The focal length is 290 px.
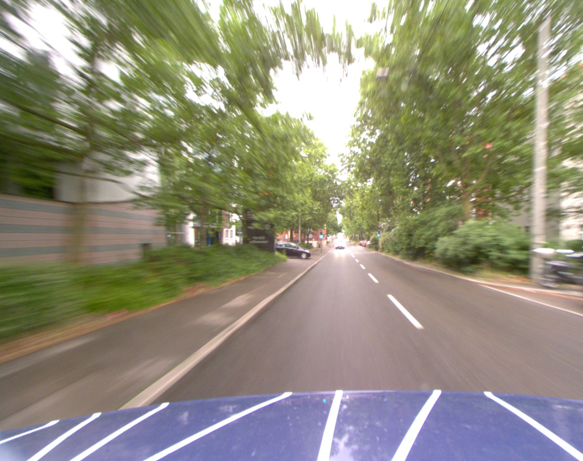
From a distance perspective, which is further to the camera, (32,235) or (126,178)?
(126,178)

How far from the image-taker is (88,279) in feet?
23.7

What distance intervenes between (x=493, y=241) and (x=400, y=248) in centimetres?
1199

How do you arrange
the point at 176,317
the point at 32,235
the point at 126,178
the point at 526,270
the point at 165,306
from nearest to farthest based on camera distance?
the point at 176,317 → the point at 165,306 → the point at 526,270 → the point at 32,235 → the point at 126,178

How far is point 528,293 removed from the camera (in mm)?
7364

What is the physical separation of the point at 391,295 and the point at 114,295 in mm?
7038

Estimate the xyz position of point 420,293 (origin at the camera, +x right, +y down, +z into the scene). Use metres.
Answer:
(4.15, 1.98, 8.54)

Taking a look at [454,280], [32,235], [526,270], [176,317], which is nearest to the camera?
[176,317]

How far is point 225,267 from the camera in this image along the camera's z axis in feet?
38.9

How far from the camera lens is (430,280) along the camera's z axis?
36.6 ft

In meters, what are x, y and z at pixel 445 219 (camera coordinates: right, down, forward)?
(8.42, -0.63, 14.55)

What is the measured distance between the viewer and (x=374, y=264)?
19.5m

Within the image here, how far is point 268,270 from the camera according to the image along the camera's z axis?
16.4m

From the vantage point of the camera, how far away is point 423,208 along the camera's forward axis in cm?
2253

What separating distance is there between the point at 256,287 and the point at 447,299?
654 cm

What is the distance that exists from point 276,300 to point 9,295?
548cm

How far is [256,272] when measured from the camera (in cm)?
1426

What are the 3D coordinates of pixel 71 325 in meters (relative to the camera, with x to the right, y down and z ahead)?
(-3.90, 1.76, 5.98)

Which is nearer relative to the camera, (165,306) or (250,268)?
(165,306)

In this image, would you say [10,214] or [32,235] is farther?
[32,235]

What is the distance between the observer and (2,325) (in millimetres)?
4554

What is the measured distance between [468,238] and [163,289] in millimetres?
10475

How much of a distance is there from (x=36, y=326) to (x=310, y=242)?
174 feet
